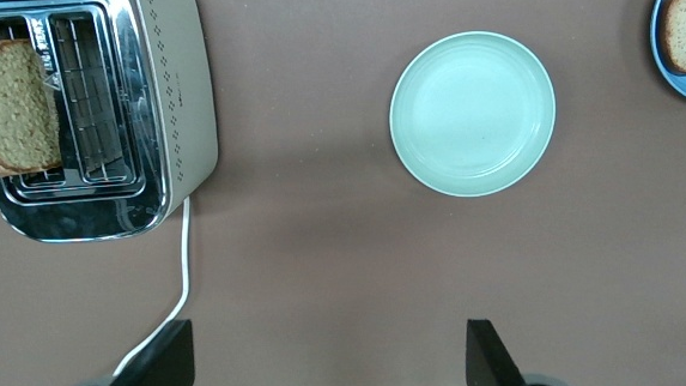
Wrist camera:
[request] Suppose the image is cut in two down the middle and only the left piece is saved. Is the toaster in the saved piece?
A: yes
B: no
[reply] A
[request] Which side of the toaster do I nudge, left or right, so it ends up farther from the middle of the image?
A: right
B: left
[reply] A
